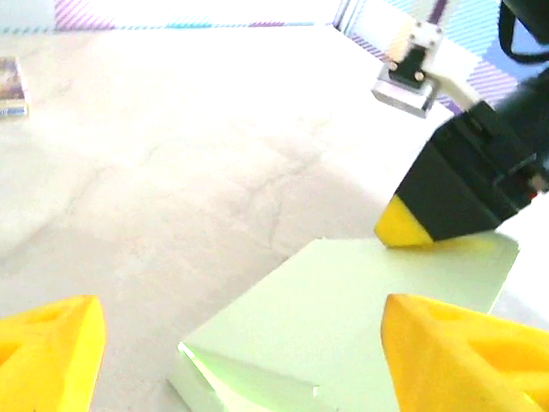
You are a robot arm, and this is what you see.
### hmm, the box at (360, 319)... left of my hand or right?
Right.

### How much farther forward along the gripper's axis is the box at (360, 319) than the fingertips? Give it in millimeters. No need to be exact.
About 80 millimetres.

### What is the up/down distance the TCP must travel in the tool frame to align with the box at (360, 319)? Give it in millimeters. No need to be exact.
Down 86 millimetres.

